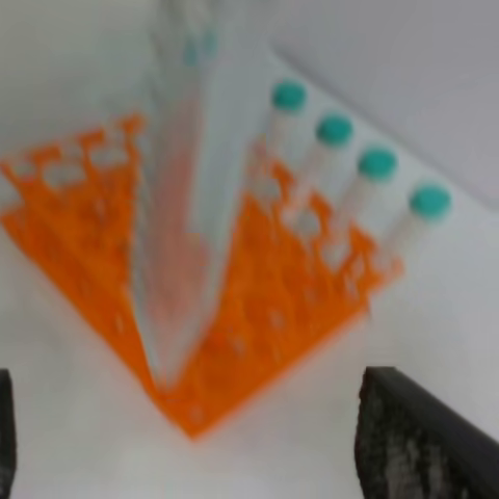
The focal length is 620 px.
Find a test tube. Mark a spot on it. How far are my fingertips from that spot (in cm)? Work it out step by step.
Where the fingertips would meet: pixel (189, 413), depth: about 12.0 cm
Test tube: pixel (336, 129), depth: about 37.3 cm
Forward = object depth - fingertip depth = 37.3 - 12.0 = 25.3 cm
Right of the fingertips: about 9.7 cm
Down from the fingertips: about -10.4 cm
Total distance = sqrt(forward^2 + right^2 + down^2) = sqrt(25.3^2 + 9.7^2 + (-10.4)^2) = 29.0 cm
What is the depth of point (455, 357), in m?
0.428
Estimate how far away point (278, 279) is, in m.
0.368
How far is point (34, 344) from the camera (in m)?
0.365
